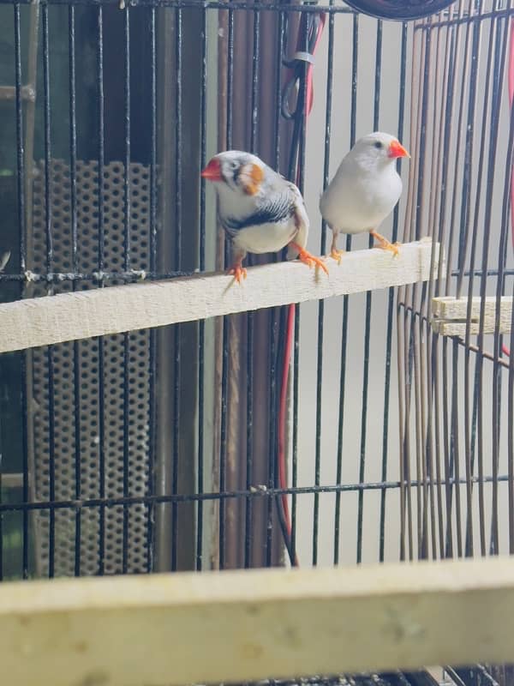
(1) Estimate the camera's range to the vertical metal bar @ x=76, y=271. Give it in centimetres. No need to be exact.
Solution: About 91 cm.
(2) Find the depth of the surface at x=343, y=282. Give it in centimetres. No need to be exact.
Solution: About 83 cm.
(3) What's the 3D distance the surface at x=390, y=37 to the surface at x=343, y=282 in centimetres? No need to be exact.
Solution: About 33 cm.
(4) Along the viewing direction, how far away is the perforated metal panel @ x=89, y=380 in centimetres? No need to be exact.
Solution: About 110 cm.
(5) Estimate, in the real 3D scene, the distance from the vertical metal bar @ x=76, y=271 to the perforated metal panel @ x=89, y=380. Give it in centimetres. No need to be exact.
Solution: About 21 cm.
